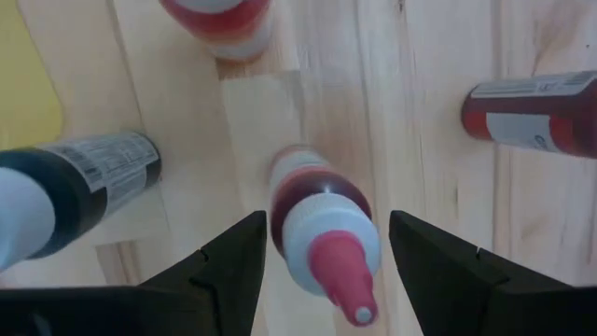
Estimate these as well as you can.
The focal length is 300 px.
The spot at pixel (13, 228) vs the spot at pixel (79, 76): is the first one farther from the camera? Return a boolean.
false
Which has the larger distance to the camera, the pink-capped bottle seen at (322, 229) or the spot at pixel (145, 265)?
the spot at pixel (145, 265)
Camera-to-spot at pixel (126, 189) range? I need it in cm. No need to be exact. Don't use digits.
thirteen centimetres
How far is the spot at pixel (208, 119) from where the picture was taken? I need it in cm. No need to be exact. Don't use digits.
seventeen centimetres
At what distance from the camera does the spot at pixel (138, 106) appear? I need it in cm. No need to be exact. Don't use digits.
sixteen centimetres
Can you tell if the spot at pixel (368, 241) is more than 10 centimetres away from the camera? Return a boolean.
false
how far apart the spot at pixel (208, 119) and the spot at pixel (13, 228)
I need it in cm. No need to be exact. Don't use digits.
ten centimetres
